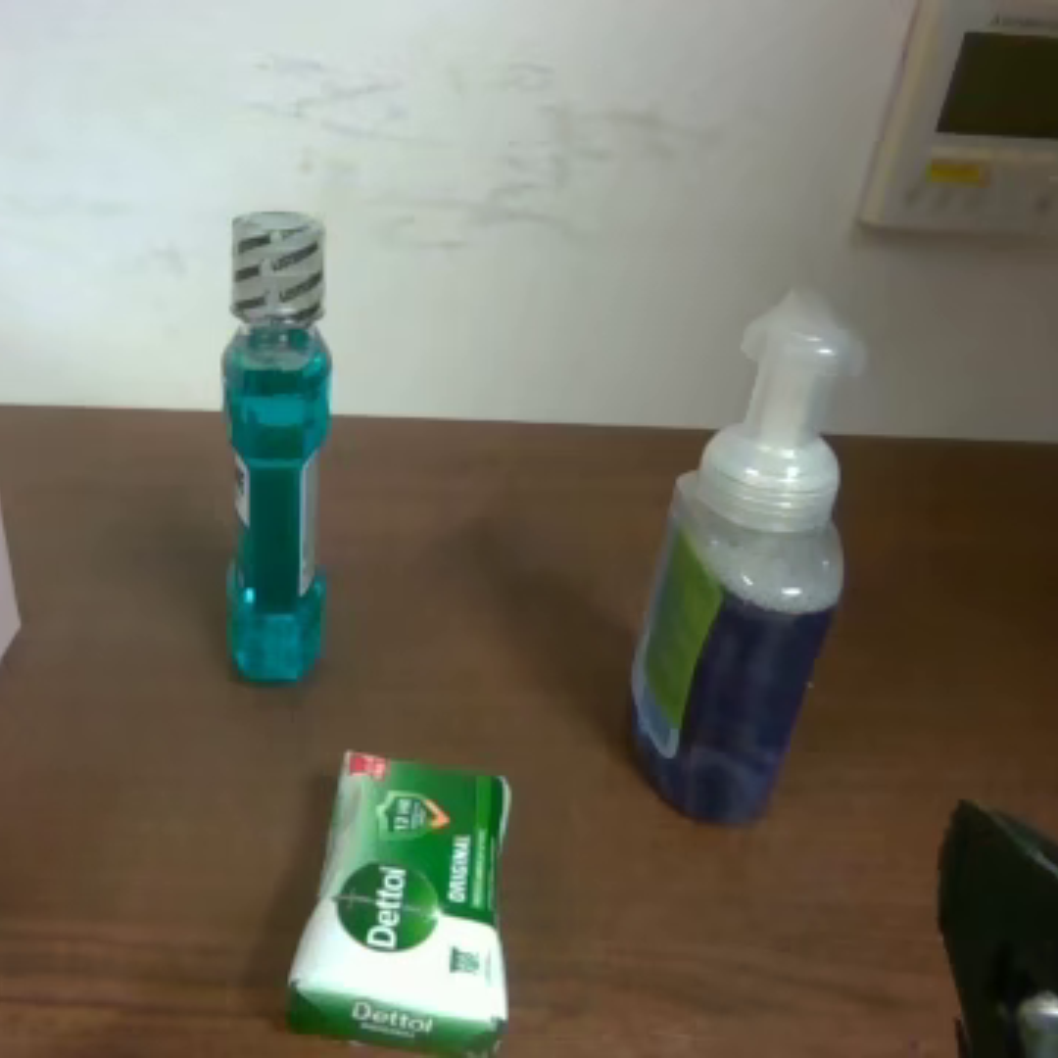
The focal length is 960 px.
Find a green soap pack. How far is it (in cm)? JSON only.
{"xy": [398, 971], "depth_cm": 24.3}
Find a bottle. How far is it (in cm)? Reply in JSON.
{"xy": [750, 571], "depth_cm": 29.5}
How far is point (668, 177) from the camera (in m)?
0.564
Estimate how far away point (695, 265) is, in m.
0.593
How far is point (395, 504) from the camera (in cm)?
52.9
